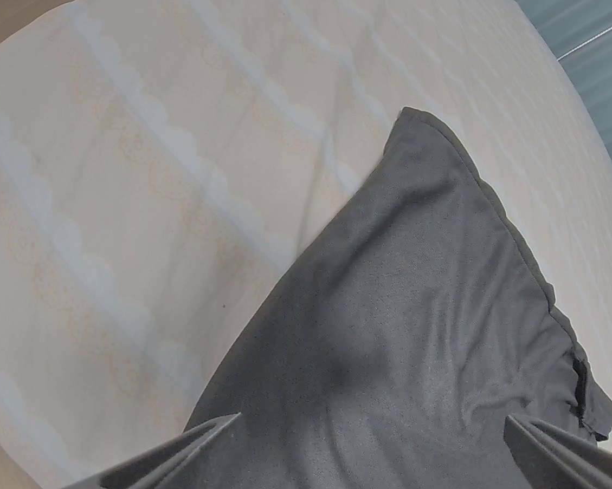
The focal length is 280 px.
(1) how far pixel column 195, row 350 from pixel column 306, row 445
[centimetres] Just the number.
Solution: 7.6
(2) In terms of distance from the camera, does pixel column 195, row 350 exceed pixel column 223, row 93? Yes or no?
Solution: No.
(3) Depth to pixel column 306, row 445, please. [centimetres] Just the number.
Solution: 12.7
